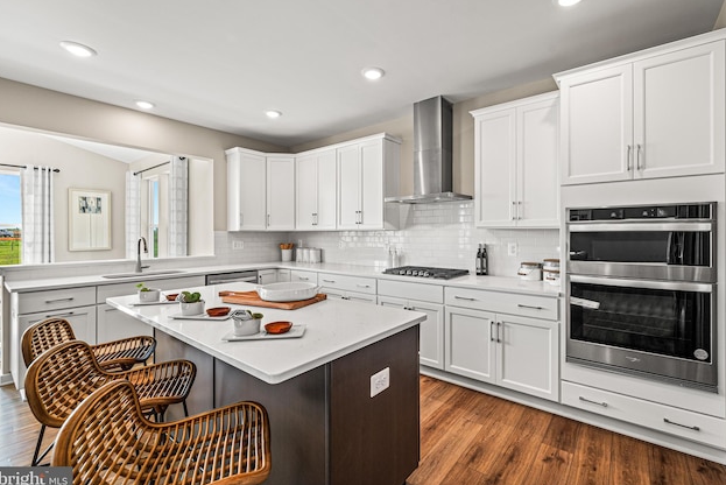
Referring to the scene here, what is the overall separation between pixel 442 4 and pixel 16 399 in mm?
4242

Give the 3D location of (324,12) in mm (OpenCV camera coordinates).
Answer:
(-236, -1414, 2186)

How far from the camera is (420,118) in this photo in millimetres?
3629

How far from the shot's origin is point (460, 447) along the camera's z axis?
2207 mm

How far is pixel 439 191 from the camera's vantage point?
3501mm

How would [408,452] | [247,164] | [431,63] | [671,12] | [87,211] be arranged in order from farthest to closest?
[87,211], [247,164], [431,63], [671,12], [408,452]

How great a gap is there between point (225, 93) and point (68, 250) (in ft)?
13.6

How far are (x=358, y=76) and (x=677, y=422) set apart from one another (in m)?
3.29

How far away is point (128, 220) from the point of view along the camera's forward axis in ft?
19.8

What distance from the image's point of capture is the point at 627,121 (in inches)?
88.4

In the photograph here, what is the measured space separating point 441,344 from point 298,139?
3.49 m

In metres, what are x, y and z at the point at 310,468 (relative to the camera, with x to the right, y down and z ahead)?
(-0.20, 0.88, 1.38)

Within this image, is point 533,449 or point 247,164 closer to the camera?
point 533,449

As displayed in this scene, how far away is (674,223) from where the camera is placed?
2.06 m

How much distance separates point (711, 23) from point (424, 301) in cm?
275

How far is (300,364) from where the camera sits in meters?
1.16

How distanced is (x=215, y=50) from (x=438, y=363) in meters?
3.10

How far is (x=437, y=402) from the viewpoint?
9.17 feet

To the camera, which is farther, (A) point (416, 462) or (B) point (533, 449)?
(B) point (533, 449)

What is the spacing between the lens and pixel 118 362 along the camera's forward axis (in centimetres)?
191

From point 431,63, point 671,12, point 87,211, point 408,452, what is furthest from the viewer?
point 87,211

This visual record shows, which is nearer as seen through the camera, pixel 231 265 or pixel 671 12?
pixel 671 12

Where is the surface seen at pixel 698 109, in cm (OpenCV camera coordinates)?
(192, -76, 203)
